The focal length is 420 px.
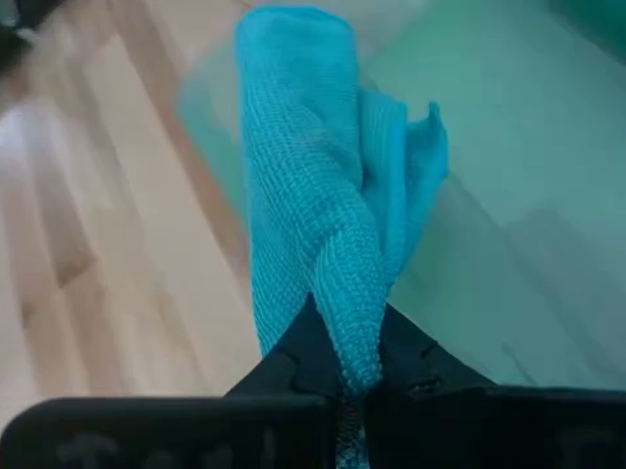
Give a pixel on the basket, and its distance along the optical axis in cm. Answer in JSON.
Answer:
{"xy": [502, 235], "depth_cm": 20.1}

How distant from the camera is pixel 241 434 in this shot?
0.04 metres

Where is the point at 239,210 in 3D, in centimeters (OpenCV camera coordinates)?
(-4.7, -1.5, 26.6)

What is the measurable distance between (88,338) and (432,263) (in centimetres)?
23.5

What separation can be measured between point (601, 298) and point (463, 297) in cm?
5.4

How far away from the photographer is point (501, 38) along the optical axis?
228mm

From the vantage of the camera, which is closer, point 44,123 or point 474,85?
point 474,85

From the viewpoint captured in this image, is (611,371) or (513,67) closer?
(611,371)

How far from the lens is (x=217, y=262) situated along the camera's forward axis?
0.26 m

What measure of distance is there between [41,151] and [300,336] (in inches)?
15.61

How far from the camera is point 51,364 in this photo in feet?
0.96

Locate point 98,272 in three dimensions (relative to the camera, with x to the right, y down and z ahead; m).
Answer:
(-0.156, 0.028, 0.300)

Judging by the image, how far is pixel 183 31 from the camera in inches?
13.42

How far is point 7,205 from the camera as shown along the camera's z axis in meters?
0.37

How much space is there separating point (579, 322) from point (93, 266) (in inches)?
11.82

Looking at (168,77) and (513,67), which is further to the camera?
(168,77)

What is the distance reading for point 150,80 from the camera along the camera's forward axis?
0.34 metres

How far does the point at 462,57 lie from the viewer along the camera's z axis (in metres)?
0.23
